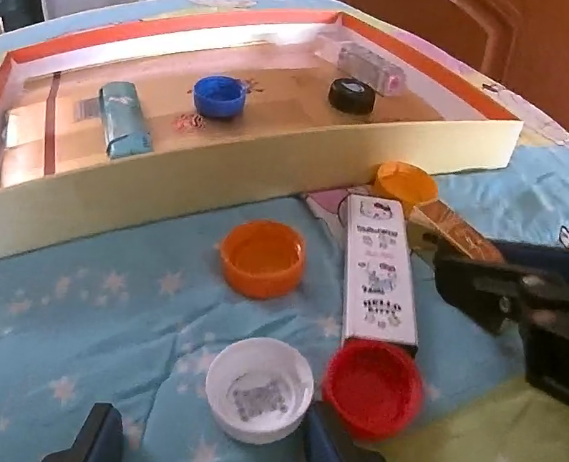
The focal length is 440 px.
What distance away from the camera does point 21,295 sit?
0.471ft

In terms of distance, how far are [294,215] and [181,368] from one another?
0.087 metres

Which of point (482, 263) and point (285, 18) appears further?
point (285, 18)

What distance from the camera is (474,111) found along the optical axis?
0.268 m

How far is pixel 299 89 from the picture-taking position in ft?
0.937

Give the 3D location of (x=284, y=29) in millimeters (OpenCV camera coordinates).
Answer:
(6, -185, 373)

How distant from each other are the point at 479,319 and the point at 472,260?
2.2cm

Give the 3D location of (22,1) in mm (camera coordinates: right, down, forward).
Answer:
(-935, -934, 1298)

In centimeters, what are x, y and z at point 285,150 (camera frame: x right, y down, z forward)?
(0.1, -3.4, 18.4)

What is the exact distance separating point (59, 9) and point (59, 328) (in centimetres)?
203.6

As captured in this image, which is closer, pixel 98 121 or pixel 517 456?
pixel 517 456

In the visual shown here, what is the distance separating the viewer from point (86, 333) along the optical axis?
0.441 feet

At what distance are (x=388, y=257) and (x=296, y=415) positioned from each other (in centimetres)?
7.4

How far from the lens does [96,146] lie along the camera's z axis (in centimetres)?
21.8

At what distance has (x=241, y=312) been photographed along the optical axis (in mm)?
148

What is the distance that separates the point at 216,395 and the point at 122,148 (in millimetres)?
135

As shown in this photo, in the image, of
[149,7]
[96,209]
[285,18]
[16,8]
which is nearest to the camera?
[96,209]

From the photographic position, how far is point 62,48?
0.305 metres

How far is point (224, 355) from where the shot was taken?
0.122 m

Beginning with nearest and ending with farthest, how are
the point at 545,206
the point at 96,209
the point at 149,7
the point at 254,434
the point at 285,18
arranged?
the point at 254,434, the point at 96,209, the point at 545,206, the point at 285,18, the point at 149,7

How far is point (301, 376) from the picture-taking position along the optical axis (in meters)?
0.120

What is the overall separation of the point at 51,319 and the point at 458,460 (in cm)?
14.4

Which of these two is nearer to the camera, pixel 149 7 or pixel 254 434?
pixel 254 434
